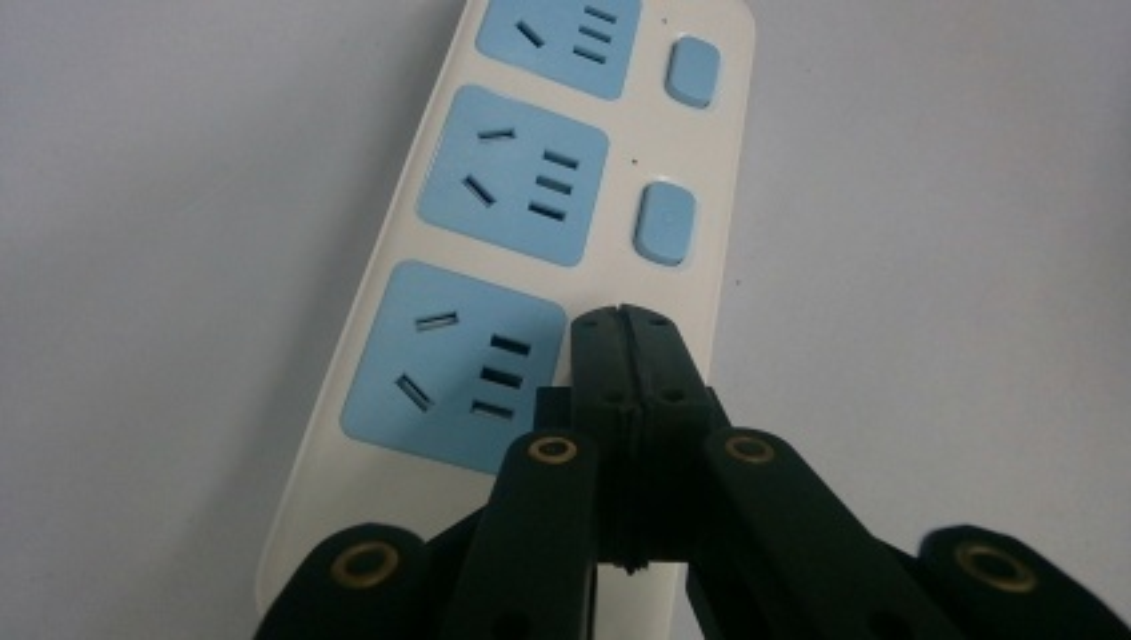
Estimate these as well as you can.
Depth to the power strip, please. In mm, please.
119mm.

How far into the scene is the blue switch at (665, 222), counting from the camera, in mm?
123mm.

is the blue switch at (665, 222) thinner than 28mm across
Yes.

